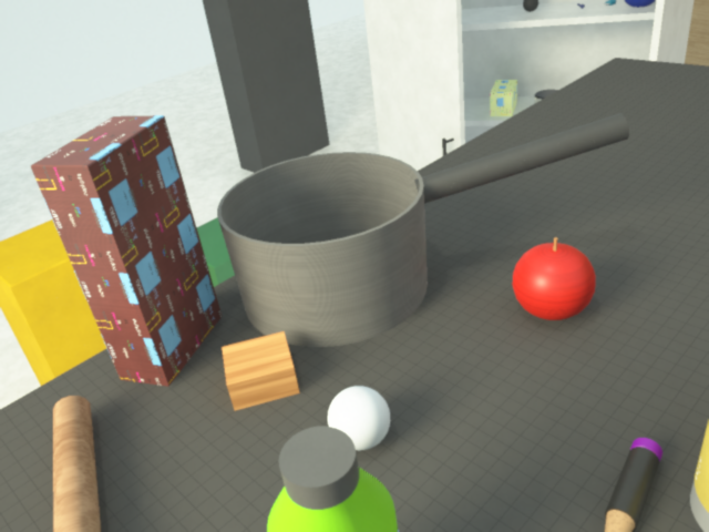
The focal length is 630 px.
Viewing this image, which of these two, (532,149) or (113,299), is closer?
(113,299)

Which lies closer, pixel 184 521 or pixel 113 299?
pixel 184 521

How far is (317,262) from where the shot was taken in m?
0.456

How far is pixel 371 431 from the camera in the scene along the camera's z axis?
1.267 feet

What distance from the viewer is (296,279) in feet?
1.531

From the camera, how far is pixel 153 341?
1.507 ft

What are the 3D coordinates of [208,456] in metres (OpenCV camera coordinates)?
(-0.097, 0.126, 0.419)

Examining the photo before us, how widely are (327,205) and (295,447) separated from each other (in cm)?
38.9

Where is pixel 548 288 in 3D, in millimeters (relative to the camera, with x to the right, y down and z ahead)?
(142, 17, 462)

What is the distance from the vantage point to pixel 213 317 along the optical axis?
0.537 metres

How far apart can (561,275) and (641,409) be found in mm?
106

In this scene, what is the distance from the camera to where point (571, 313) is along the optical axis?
0.471 m

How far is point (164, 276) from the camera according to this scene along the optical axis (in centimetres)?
46.8

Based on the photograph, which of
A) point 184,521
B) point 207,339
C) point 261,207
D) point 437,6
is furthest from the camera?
point 437,6

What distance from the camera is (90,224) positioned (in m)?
0.412

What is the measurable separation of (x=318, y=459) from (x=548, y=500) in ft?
0.594

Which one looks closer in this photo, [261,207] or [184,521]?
[184,521]

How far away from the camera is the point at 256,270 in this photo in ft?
1.571

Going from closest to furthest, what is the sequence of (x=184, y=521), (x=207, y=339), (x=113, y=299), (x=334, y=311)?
(x=184, y=521) → (x=113, y=299) → (x=334, y=311) → (x=207, y=339)

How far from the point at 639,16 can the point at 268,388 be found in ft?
5.117

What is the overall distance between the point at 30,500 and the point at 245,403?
0.483 feet

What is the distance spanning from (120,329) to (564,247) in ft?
1.102

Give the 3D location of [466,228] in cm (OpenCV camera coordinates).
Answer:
(11.2, -3.7, 63.1)
